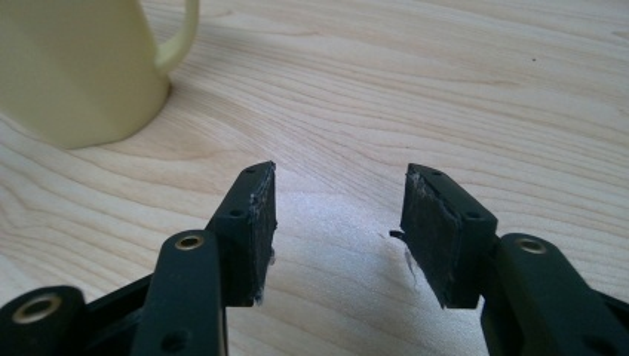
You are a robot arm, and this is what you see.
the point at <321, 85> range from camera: 170mm
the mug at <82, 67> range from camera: 125mm
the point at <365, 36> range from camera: 190mm
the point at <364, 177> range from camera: 138mm
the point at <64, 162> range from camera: 155mm
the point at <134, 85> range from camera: 146mm
